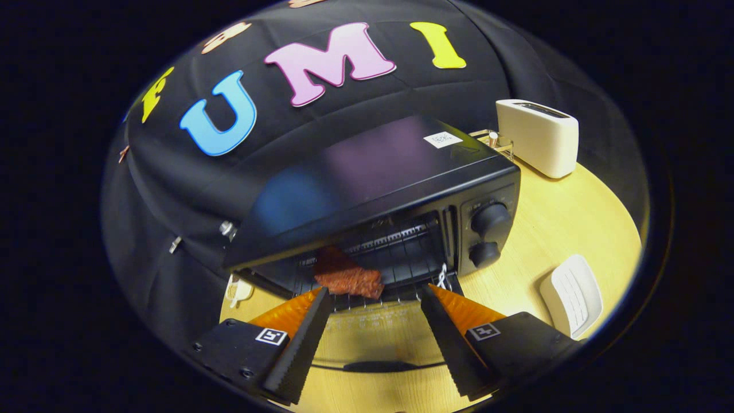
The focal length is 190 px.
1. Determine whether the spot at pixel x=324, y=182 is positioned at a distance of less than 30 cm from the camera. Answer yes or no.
Yes.
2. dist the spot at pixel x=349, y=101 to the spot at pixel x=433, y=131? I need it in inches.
16.8 in.
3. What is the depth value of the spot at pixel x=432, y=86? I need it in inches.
18.4 in.
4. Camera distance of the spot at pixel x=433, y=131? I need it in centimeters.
19.9 cm.
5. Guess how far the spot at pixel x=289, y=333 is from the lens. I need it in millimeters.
73 mm.
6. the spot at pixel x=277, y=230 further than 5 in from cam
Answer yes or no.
Yes.
